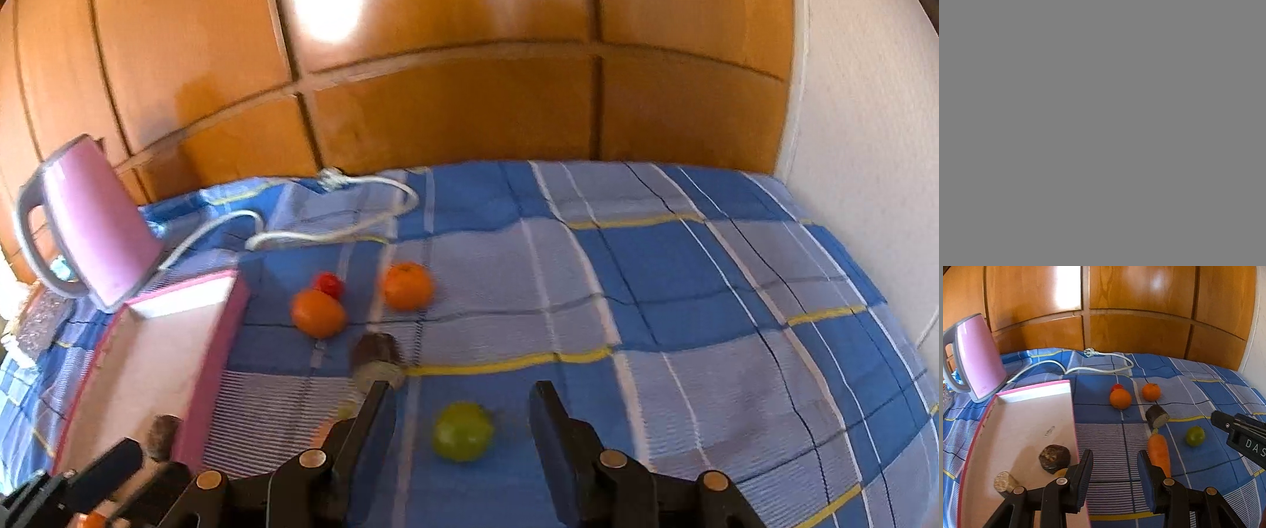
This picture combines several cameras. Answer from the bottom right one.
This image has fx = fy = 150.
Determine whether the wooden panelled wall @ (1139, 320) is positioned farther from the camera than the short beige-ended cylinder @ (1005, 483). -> yes
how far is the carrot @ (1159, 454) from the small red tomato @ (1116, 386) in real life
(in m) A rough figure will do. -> 0.16
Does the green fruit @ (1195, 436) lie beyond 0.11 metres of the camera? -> yes
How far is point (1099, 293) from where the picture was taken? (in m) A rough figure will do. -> 0.37
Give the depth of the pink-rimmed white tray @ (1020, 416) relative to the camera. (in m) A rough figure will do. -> 0.25
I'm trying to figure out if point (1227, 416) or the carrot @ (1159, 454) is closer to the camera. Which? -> point (1227, 416)
